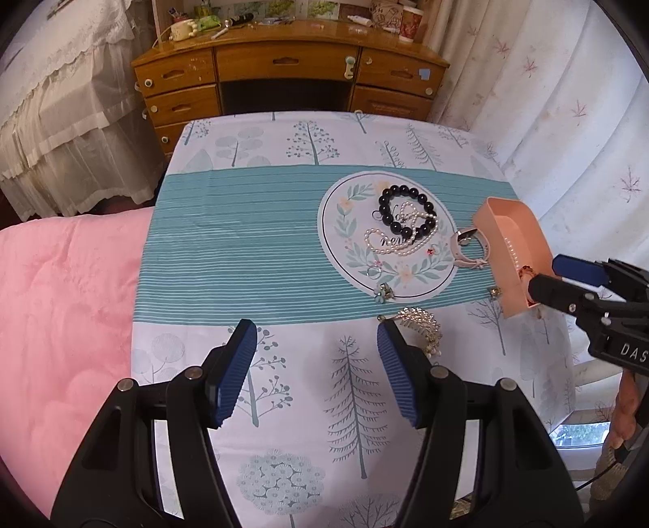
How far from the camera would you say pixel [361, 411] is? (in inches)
8.4 inches
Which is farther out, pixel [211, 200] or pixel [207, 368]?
pixel [211, 200]
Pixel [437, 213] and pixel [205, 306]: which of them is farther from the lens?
pixel [437, 213]
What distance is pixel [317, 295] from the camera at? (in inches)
10.5 inches
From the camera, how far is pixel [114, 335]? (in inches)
12.6 inches
